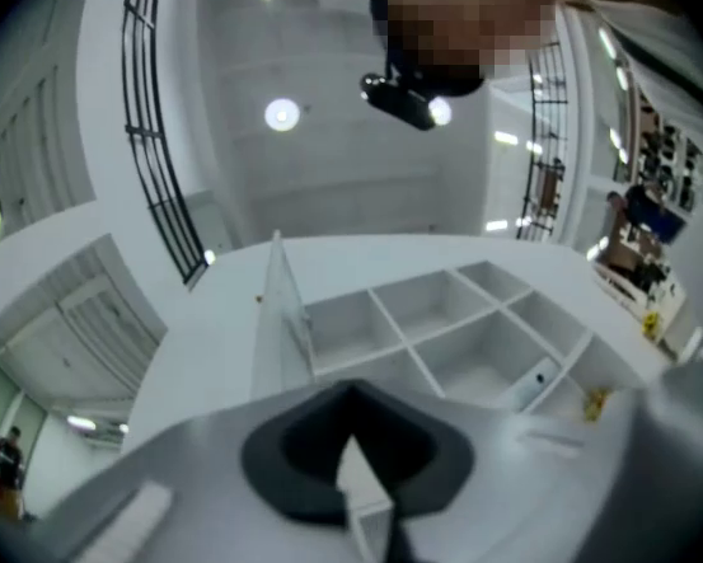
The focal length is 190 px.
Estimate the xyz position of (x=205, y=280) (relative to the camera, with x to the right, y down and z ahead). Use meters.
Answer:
(-1.444, -0.020, 1.620)

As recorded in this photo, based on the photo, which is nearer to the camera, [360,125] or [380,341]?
[380,341]

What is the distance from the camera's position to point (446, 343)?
0.585m

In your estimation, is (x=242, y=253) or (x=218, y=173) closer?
(x=242, y=253)

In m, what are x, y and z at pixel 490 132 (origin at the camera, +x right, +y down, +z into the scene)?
(3.640, -3.941, 3.655)

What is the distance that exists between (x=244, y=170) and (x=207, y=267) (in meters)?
2.471

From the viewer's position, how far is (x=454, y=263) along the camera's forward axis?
56.35 inches

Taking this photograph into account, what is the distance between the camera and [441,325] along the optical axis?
88.4 cm

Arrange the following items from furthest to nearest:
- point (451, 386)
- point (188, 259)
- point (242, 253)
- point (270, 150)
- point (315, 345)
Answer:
1. point (270, 150)
2. point (242, 253)
3. point (188, 259)
4. point (315, 345)
5. point (451, 386)

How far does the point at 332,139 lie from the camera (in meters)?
3.556

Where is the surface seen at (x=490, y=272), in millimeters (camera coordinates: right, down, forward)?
(741, -51, 898)

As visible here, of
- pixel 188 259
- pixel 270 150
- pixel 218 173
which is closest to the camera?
pixel 188 259

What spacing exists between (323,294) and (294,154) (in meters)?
3.695

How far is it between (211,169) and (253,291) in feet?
9.581

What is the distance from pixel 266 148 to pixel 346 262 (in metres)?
3.466

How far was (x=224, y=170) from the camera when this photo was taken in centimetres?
279.9

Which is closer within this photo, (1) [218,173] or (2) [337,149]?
(1) [218,173]

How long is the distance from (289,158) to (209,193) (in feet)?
5.711

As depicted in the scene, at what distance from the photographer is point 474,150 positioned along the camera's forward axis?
425.1cm

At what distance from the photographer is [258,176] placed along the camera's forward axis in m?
3.486

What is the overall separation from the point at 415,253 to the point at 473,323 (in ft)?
3.770

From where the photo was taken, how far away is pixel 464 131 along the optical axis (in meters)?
3.994

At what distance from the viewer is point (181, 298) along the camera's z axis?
50.77 inches
